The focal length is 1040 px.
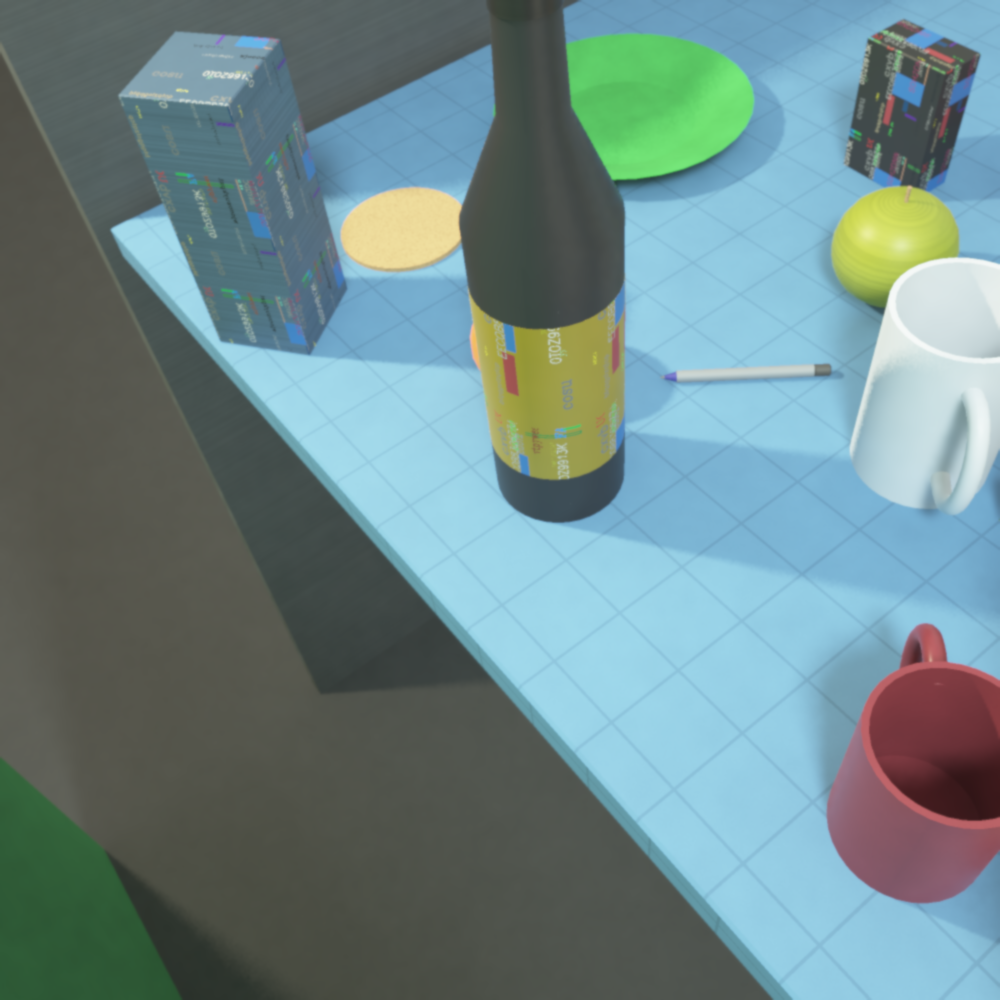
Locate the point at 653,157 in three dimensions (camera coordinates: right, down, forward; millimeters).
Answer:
(117, -261, 797)

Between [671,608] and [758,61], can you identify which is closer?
[671,608]

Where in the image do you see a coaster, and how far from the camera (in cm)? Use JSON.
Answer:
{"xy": [402, 230], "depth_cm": 77.0}

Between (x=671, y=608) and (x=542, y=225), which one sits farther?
(x=671, y=608)

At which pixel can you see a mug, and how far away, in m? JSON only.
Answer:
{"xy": [930, 765], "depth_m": 0.487}

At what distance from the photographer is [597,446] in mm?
555

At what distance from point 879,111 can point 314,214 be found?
1.294 ft

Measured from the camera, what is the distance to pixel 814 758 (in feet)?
1.636

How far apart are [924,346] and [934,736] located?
183mm

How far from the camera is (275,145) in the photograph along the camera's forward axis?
0.611 m

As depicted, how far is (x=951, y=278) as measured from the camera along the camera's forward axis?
1.784ft

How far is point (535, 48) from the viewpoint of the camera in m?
0.398

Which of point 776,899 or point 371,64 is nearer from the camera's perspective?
point 776,899

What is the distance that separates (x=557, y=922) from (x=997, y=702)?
3.003 ft

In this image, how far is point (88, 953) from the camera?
958 millimetres

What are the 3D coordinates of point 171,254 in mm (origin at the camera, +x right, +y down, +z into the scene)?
(-247, -185, 785)

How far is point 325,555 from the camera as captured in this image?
1.260 metres

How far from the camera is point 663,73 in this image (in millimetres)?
858

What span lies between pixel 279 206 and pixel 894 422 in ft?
1.228
